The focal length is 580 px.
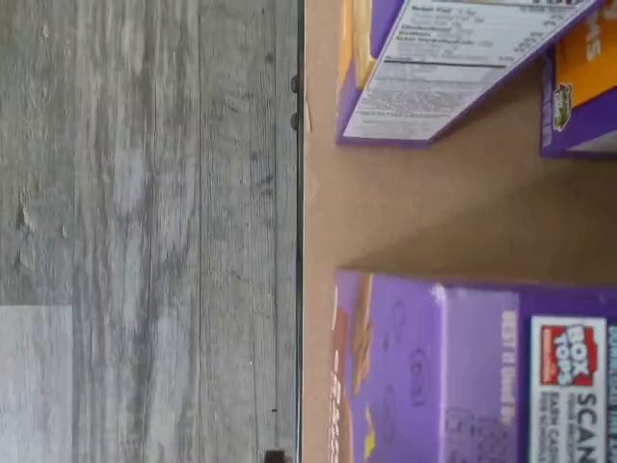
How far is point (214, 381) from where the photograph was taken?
35.9cm

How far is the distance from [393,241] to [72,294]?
0.20m

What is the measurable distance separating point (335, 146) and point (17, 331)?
0.22 meters

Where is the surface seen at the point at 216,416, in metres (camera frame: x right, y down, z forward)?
(-0.062, 0.107, 0.358)

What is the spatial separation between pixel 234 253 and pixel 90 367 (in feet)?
0.36

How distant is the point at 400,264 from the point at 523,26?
0.552 feet

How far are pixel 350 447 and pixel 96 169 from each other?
25.0 cm

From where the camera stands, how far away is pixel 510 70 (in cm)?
17.6

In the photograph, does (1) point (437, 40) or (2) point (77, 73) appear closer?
(1) point (437, 40)

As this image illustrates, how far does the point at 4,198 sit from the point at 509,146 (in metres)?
0.29

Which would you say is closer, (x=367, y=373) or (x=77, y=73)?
(x=367, y=373)

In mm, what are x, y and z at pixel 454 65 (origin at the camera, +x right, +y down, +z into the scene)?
(41, -52, 172)

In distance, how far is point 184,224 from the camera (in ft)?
1.18

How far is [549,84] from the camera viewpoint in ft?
0.95

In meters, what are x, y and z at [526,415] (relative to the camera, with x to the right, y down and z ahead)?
(0.034, 0.028, 0.095)

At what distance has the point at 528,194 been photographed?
0.985 ft

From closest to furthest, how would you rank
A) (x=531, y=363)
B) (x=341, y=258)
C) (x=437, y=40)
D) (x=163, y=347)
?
(x=531, y=363) < (x=437, y=40) < (x=341, y=258) < (x=163, y=347)

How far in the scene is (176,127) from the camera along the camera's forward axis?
1.187ft

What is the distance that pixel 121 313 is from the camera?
14.05 inches

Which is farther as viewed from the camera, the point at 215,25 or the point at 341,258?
the point at 215,25

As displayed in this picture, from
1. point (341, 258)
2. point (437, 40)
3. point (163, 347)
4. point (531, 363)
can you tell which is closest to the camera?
point (531, 363)

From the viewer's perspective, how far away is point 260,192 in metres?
0.36

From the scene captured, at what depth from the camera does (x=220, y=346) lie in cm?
36.0
